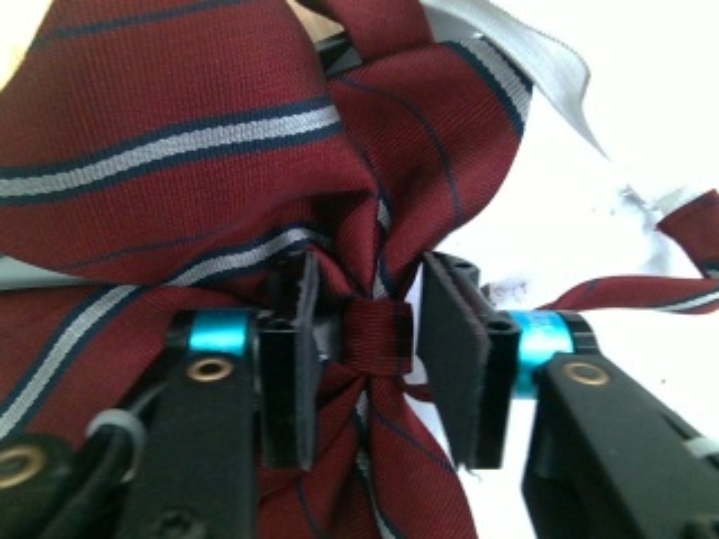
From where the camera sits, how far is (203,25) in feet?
0.221

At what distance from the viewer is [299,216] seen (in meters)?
0.086

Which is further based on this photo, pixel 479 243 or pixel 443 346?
pixel 479 243

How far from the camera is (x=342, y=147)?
0.248 feet

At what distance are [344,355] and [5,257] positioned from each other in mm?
76

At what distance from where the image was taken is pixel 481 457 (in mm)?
78

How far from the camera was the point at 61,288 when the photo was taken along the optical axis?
0.271 ft

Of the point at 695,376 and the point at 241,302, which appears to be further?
the point at 695,376

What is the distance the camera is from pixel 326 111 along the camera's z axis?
0.071 metres

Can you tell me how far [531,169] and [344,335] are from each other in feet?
0.235

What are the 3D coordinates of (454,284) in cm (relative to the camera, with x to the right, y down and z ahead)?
(1.7, 0.3, 8.8)

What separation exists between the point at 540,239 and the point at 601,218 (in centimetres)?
1.8

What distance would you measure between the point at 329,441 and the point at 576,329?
45 mm

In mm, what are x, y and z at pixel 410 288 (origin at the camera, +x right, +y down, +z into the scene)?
(9, 4, 94)

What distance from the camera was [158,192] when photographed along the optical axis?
6.4 cm

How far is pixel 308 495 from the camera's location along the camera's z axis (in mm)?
84

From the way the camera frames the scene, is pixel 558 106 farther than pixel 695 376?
No

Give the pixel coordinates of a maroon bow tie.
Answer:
(149, 124)
